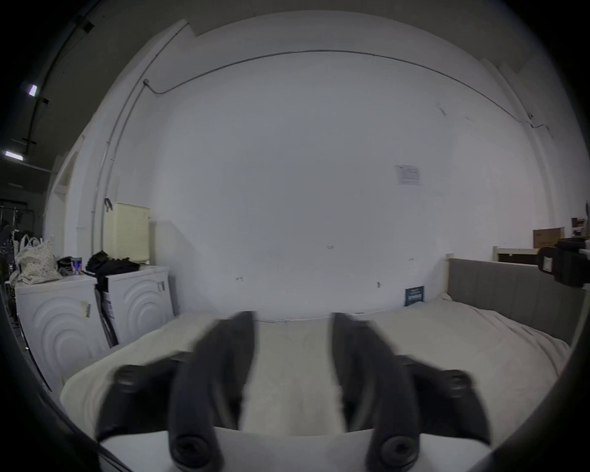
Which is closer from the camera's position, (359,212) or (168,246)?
(359,212)

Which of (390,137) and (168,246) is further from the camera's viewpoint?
(168,246)

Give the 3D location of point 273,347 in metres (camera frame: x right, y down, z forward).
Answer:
(-0.102, 0.511, 0.705)

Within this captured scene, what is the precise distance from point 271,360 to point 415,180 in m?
1.47

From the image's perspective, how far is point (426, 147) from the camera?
108.4cm

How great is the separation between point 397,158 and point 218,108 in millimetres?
1631

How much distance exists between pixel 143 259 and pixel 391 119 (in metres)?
2.37

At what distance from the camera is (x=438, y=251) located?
3.454 ft

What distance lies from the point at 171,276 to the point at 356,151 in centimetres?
179.5

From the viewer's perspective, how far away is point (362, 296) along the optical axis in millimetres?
1096

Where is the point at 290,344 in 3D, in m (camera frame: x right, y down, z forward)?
(-0.023, 0.512, 0.735)

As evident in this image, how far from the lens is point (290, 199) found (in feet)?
3.84

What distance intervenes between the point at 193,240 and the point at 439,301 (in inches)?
75.37

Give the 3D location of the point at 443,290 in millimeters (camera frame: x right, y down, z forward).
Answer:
(1140, 412, 988)

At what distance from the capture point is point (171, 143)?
1296mm

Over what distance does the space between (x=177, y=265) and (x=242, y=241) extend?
64.8cm

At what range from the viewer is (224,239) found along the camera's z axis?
1.20 meters

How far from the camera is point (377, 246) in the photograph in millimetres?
1106

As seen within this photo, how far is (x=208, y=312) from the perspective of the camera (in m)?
1.09

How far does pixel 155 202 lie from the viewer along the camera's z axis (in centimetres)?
128.9
